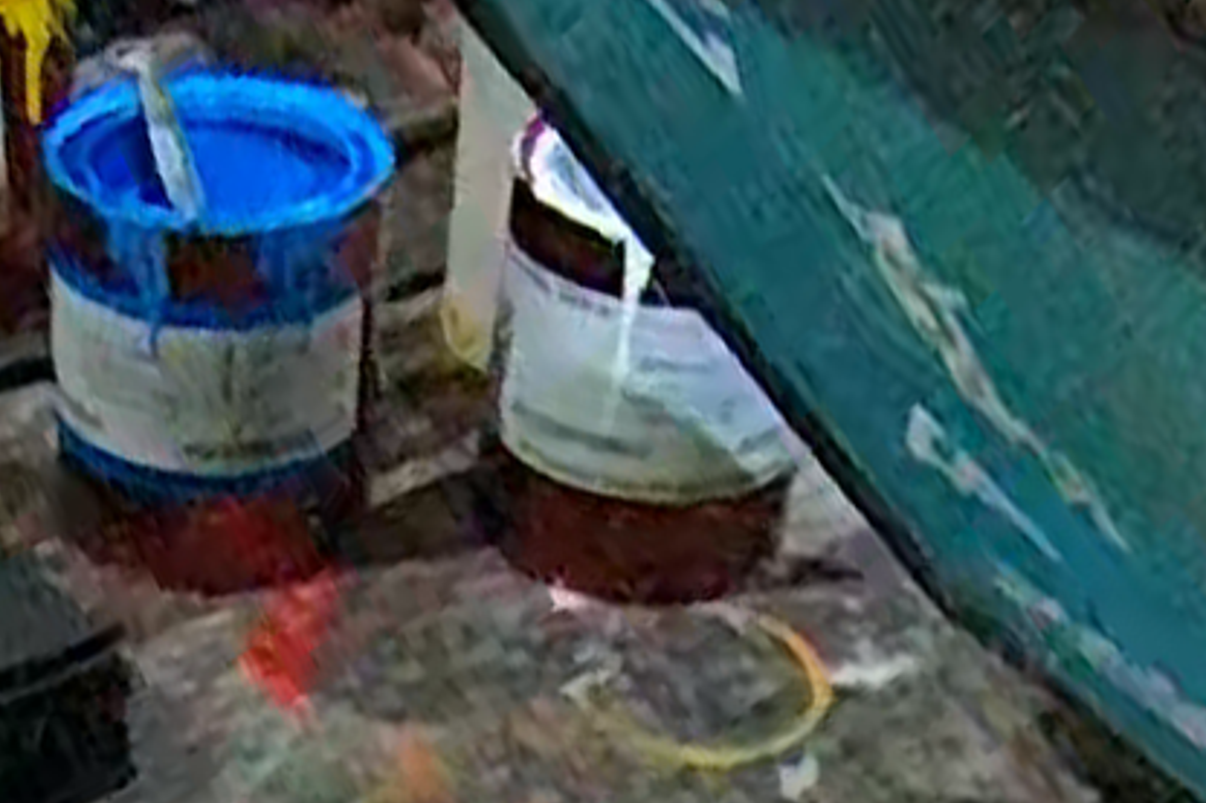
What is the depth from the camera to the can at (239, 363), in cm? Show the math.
Opposite edges: (216, 67), (216, 597)
Physical size across the line of sight ≈ 17.8 cm
Size in pixels = 597 - 67 = 530 px
Focal length ≈ 2320 px
Depth = focal length · physical size / size in pixels = 2320 · 17.8 / 530 = 77.9 cm
